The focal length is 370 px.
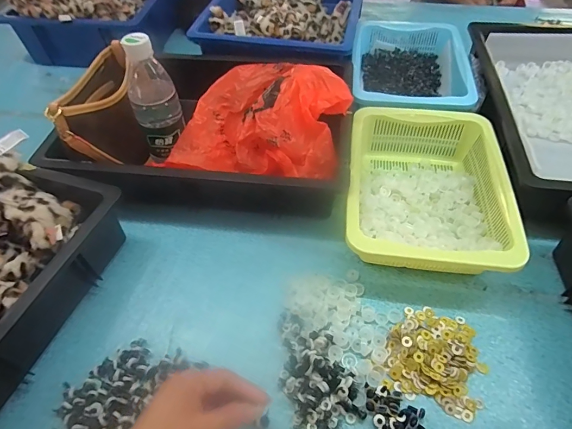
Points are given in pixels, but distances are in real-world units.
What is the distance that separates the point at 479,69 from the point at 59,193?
72.1 cm

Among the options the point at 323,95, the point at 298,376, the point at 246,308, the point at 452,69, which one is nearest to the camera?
the point at 298,376

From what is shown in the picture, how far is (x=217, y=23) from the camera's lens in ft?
2.534

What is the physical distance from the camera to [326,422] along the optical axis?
38.0cm

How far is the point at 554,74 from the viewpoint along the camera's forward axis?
758mm

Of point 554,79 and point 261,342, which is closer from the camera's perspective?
point 261,342

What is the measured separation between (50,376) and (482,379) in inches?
18.82

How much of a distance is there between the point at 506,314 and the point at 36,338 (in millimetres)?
546

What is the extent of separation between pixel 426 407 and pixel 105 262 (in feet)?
1.419

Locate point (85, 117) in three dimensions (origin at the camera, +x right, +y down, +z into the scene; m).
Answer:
(-0.271, -0.132, 0.505)

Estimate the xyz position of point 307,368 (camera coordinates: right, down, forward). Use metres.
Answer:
(0.023, 0.169, 0.409)

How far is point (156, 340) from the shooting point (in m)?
0.442

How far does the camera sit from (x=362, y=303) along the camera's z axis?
1.536 feet

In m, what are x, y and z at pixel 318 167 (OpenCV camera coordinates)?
(0.046, -0.068, 0.537)

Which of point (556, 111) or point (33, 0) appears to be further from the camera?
point (33, 0)

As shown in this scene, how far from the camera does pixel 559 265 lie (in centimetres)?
49.4

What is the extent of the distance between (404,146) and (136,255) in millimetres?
459

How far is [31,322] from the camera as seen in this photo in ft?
1.255

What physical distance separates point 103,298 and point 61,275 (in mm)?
86

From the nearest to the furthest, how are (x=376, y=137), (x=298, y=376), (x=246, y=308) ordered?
1. (x=298, y=376)
2. (x=246, y=308)
3. (x=376, y=137)

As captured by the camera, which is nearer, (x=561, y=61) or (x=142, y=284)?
(x=142, y=284)

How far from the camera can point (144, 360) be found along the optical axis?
42.2 centimetres

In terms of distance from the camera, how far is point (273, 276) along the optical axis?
0.491 metres
